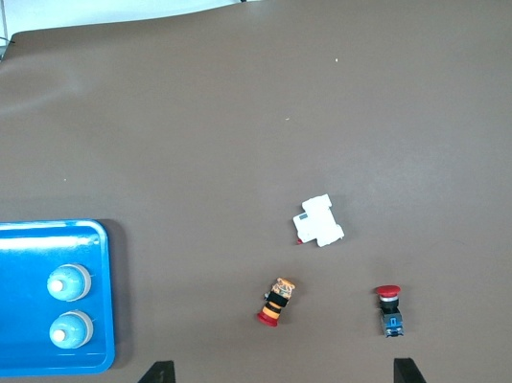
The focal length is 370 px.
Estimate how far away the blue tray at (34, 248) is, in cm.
63.6
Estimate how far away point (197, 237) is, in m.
0.639
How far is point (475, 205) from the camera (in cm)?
61.6
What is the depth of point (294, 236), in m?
0.631
